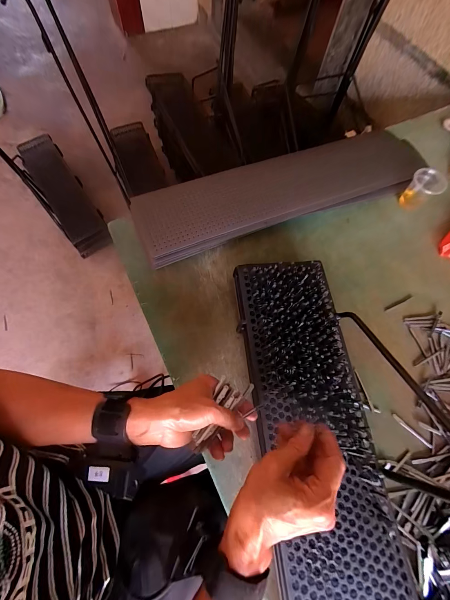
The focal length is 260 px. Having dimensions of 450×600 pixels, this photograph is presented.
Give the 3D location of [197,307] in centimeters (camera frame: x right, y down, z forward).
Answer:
(-4.7, 1.3, 45.6)

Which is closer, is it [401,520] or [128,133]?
[401,520]

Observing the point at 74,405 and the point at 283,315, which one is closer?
the point at 74,405

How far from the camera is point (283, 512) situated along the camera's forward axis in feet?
0.705

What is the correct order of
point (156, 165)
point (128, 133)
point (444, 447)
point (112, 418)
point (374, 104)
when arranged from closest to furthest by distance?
1. point (112, 418)
2. point (444, 447)
3. point (374, 104)
4. point (128, 133)
5. point (156, 165)

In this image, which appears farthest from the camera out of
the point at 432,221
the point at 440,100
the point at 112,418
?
the point at 440,100

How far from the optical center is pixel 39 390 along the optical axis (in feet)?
0.910

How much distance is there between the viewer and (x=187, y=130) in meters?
1.088

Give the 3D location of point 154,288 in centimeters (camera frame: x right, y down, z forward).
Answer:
(-12.2, -2.0, 45.5)

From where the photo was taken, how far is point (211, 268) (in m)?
0.491

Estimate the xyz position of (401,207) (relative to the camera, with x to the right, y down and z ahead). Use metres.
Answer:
(0.393, -0.207, 0.580)

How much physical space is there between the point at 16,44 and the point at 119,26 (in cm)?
58.9

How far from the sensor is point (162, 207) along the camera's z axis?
0.493 m

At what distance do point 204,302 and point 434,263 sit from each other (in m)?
0.473

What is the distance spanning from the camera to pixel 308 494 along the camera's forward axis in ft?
0.709

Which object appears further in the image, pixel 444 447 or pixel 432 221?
pixel 432 221

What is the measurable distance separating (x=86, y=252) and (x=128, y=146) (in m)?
0.642

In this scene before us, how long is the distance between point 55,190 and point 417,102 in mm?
1400

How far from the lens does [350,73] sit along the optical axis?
100.5cm

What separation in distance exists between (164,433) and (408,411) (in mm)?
384

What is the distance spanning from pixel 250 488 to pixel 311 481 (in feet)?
0.182

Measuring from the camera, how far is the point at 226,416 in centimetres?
28.7

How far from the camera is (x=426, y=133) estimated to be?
27.14 inches
